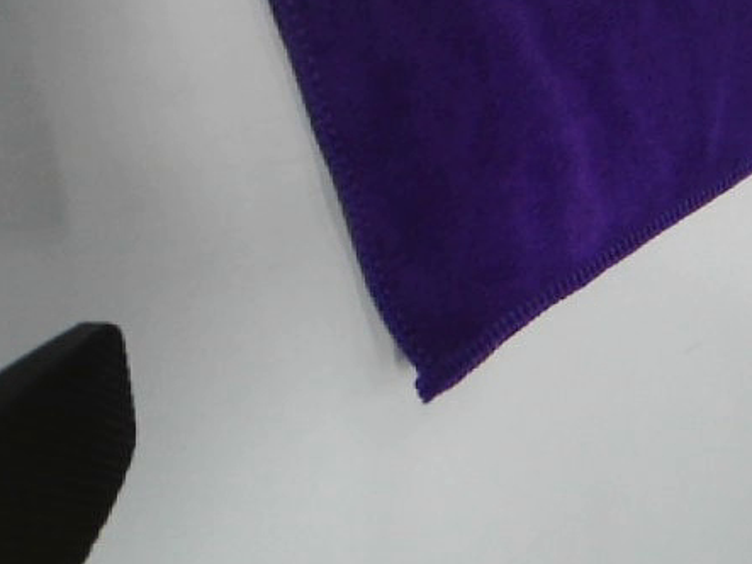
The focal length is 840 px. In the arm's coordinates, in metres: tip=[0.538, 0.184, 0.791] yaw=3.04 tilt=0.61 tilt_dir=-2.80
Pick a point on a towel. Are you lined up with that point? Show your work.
Towel: pixel (564, 7)
Spot straight below the gripper: (294, 279)
Error right in the picture ≈ 0.074 m
Error up in the picture ≈ 0.060 m
Picture right, in the arm's axes = (cos(yaw), sin(yaw)) = (cos(3.04), sin(3.04)) = (-0.995, 0.101)
Picture up, in the arm's axes = (-sin(yaw), cos(yaw)) = (-0.101, -0.995)
Move = error right × picture right + error up × picture up = 0.074 × (-0.995, 0.101) + 0.060 × (-0.101, -0.995) = (-0.080, -0.052) m
Goal = tip + move = (0.538, 0.184) + (-0.080, -0.052) = (0.458, 0.132) m
Length of the move = √((-0.080)² + (-0.052)²) = 0.095 m
Lined up (within 0.02 m)? 0.095 ≥ 0.02, so no
